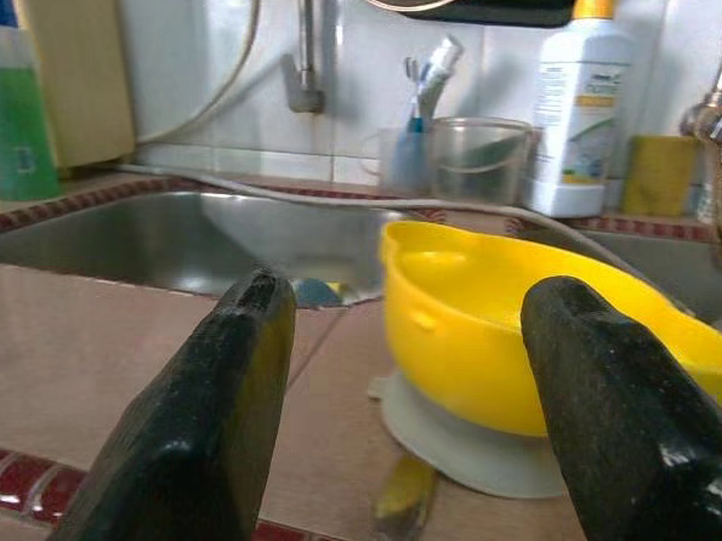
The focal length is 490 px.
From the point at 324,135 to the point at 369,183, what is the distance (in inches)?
3.59

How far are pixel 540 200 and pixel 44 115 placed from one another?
0.552 m

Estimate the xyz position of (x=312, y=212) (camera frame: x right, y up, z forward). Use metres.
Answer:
(-0.062, 0.073, 0.620)

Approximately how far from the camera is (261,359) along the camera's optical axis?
75 mm

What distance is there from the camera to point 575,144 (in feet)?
1.665

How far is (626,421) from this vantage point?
0.202 ft

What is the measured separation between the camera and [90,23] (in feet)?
2.040

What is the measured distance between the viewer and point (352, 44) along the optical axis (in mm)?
625

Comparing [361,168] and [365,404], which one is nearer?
[365,404]

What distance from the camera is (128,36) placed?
70.1 centimetres

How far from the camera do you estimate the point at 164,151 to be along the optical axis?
0.747m

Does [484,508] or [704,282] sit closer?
[484,508]

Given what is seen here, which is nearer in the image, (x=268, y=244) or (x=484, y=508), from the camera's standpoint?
(x=484, y=508)

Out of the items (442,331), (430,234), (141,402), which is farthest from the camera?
(430,234)

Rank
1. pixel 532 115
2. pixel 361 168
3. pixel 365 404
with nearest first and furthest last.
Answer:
1. pixel 365 404
2. pixel 532 115
3. pixel 361 168

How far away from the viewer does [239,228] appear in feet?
2.150

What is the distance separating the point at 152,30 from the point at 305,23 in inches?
9.61

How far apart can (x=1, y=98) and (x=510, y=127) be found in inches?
20.40

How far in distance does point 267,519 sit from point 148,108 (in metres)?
0.718

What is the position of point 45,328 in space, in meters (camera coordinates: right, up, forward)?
(-0.173, -0.032, 0.268)

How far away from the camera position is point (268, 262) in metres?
0.660

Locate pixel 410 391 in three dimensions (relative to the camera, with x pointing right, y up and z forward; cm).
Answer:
(2.2, -5.4, 22.0)

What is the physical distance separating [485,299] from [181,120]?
0.632m
